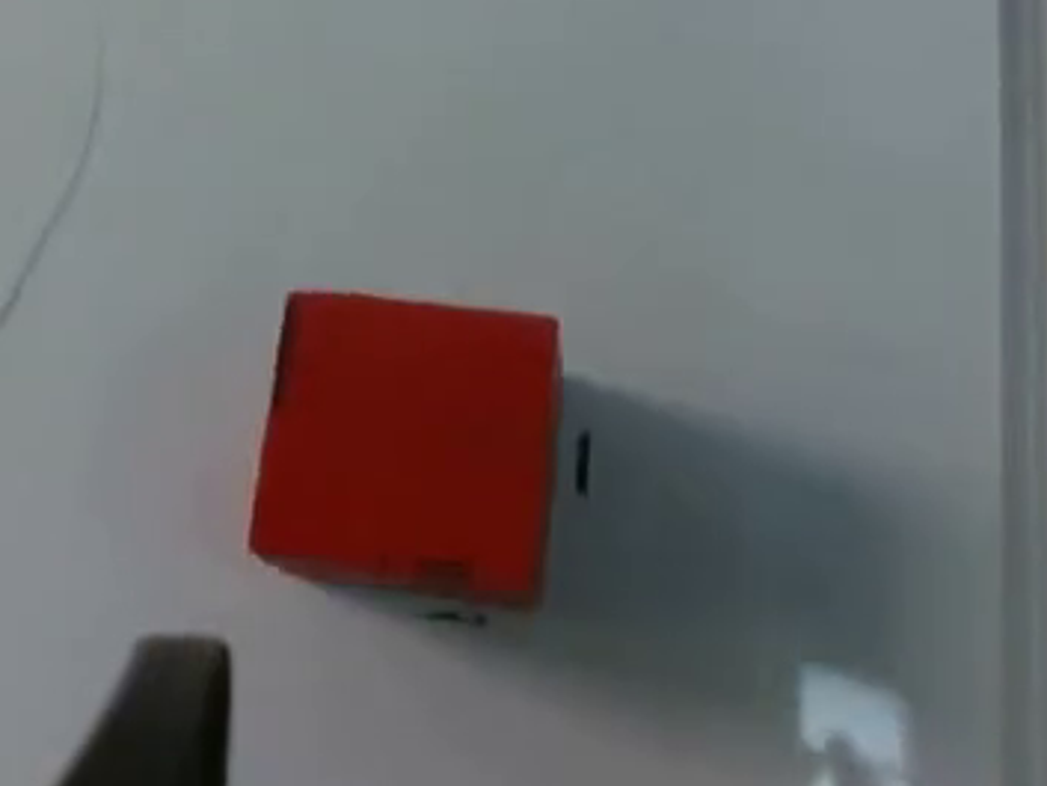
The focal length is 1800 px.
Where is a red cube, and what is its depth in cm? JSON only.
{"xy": [404, 446], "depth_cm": 31.3}
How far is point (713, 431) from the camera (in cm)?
35.6
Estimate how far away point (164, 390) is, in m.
0.38
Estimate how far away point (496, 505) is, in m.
0.31
